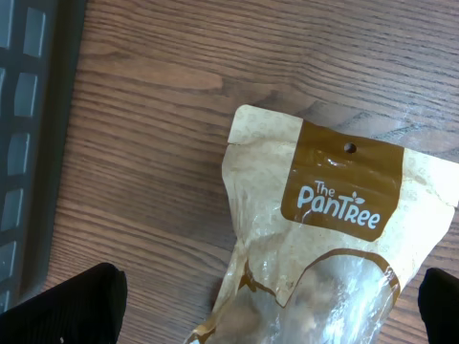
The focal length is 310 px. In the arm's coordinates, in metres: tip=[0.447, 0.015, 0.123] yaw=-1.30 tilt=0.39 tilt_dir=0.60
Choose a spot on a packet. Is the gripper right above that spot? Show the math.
Packet: pixel (345, 199)
Spot straight below the gripper: (287, 217)
Error right in the picture ≈ 0.034 m
Error up in the picture ≈ 0.010 m
Picture right, in the arm's axes = (cos(yaw), sin(yaw)) = (cos(-1.30), sin(-1.30)) = (0.267, -0.964)
Picture up, in the arm's axes = (-sin(yaw), cos(yaw)) = (0.964, 0.267)
Move = error right × picture right + error up × picture up = 0.034 × (0.267, -0.964) + 0.010 × (0.964, 0.267) = (0.019, -0.030) m
Goal = tip + move = (0.447, 0.015) + (0.019, -0.030) = (0.466, -0.015) m
Distance to move = √(0.019² + (-0.030)²) = 0.036 m
Lined up (within 0.02 m)? 0.036 ≥ 0.02, so no
